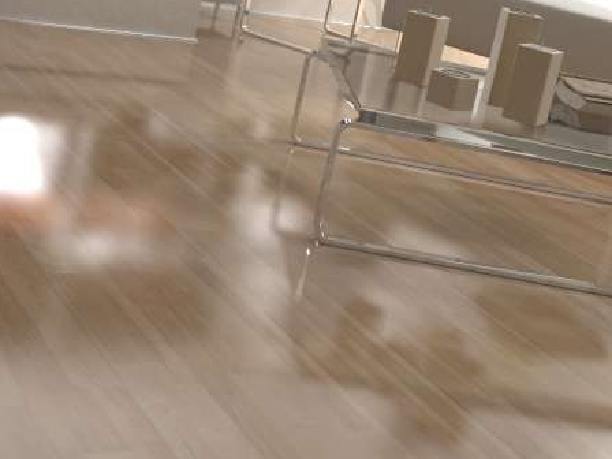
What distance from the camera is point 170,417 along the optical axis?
1390 mm

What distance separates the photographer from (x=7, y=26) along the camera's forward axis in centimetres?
334

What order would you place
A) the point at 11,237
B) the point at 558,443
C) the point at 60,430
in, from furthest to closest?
the point at 11,237 > the point at 558,443 > the point at 60,430

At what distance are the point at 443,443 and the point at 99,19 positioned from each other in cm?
240

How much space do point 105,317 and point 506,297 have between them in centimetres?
73

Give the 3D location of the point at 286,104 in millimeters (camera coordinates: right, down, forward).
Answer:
(-52, -326, 3122)

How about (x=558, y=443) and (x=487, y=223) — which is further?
(x=487, y=223)

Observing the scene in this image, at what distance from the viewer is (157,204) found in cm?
210

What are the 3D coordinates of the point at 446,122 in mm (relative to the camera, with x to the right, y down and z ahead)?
(238, -182, 2039)

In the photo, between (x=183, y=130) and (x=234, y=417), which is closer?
(x=234, y=417)

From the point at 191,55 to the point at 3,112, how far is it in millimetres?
1125

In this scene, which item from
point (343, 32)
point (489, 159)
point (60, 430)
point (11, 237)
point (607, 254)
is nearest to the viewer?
point (60, 430)

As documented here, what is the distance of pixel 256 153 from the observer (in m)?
2.57

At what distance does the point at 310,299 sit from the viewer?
183 centimetres

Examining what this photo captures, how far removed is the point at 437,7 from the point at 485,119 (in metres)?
1.38

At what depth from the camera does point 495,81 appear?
7.43 feet

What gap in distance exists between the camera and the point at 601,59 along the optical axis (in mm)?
3184

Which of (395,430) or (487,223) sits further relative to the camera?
(487,223)

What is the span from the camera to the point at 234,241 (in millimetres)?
2004

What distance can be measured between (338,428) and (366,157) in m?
1.35

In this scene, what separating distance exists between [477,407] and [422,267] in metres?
0.52

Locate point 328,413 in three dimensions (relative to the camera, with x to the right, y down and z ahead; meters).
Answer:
(0.03, 0.22, 1.49)

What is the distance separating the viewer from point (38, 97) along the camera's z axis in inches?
104
